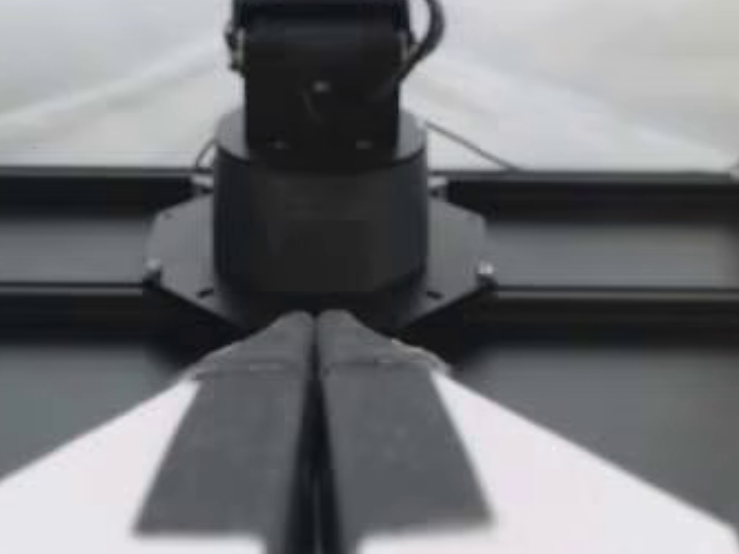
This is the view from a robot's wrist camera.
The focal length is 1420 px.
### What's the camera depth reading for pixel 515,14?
approximately 93.8 centimeters

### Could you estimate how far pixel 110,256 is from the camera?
approximately 84.9 centimeters

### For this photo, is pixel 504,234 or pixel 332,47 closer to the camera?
pixel 332,47

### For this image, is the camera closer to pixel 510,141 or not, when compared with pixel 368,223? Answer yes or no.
no

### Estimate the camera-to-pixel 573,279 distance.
approximately 82.8 centimeters

